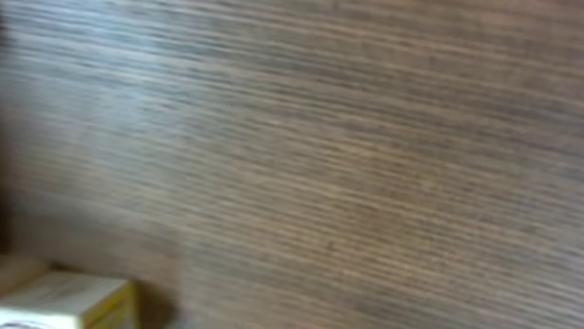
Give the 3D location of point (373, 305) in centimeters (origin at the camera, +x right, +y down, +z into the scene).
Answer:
(2.3, 4.1, 12.6)

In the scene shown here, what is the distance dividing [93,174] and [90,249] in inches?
1.00

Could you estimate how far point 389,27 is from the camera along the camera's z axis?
0.116m

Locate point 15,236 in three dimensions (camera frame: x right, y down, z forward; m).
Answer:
(-0.095, 0.025, 0.145)

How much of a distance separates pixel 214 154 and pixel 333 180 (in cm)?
3.5

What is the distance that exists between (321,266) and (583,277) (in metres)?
0.068

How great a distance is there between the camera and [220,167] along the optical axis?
12.9cm

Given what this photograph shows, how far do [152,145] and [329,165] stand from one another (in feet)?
0.175

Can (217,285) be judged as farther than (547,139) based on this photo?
Yes

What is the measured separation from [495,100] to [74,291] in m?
0.129

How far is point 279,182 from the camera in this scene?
126 mm

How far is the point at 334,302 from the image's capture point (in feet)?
0.421

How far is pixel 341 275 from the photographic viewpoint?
12.7cm

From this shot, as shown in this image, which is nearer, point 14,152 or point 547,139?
point 547,139

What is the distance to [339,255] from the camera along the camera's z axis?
12.6cm

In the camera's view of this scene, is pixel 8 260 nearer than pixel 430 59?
No

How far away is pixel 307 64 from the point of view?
0.397ft

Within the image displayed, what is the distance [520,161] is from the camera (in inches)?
4.52

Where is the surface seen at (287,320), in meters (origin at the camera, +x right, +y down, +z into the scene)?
(-0.002, 0.047, 0.132)

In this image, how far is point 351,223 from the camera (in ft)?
0.408
